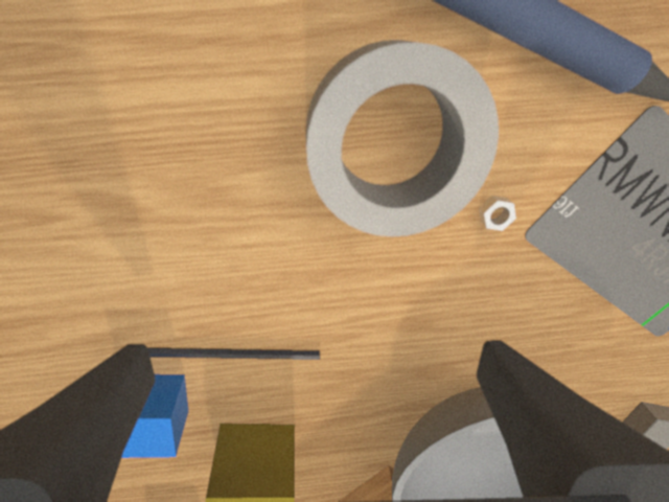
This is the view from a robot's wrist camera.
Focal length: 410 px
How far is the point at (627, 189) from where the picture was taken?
13.7 centimeters
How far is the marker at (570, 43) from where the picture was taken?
10.3 centimeters
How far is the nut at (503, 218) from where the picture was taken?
13.6 centimeters
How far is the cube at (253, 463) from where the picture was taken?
16.2 centimeters
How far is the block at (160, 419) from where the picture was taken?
14.3 centimeters
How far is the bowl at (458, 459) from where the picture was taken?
19.5 centimeters
